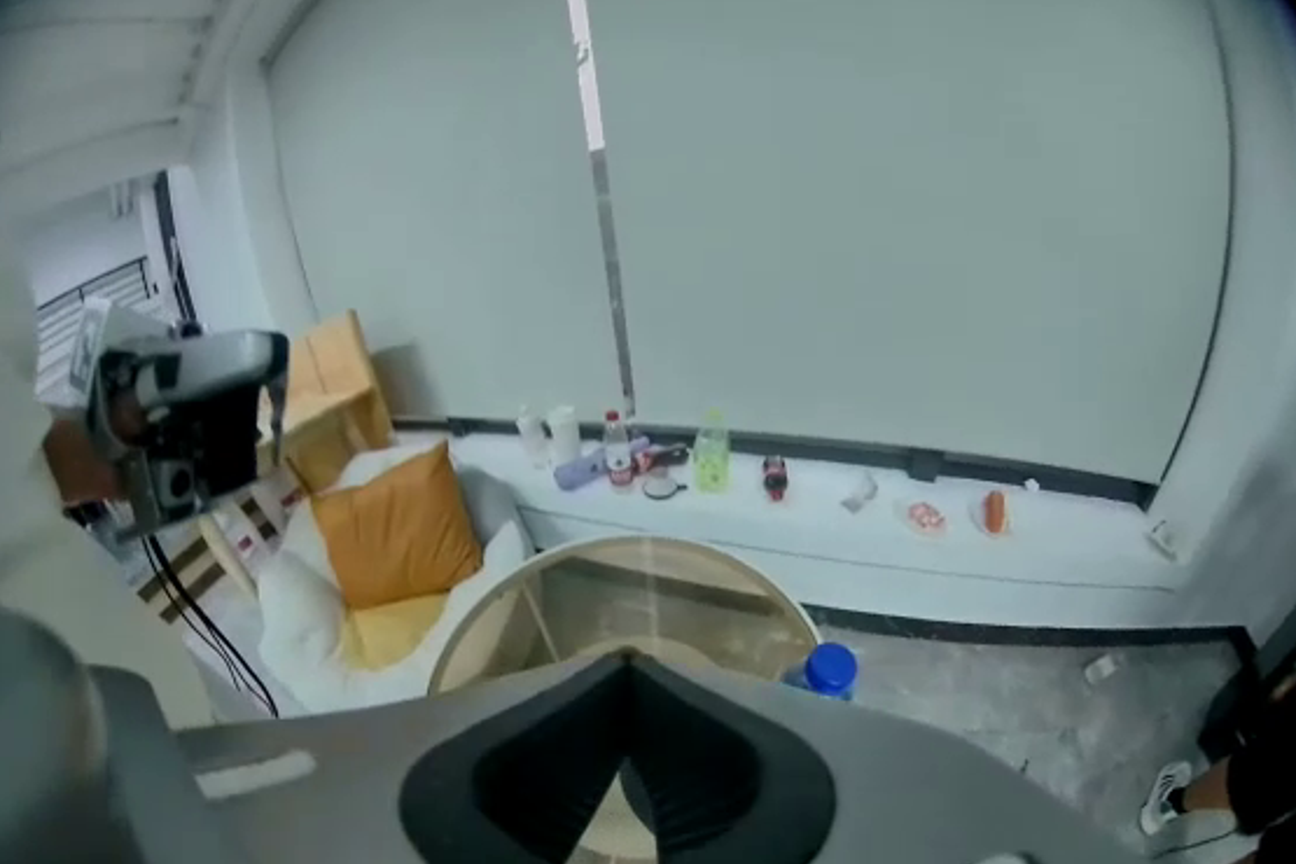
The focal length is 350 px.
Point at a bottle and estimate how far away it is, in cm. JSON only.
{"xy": [711, 451], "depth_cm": 84.4}
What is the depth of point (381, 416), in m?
1.12
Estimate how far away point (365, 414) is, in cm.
107.8
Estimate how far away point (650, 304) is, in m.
0.84
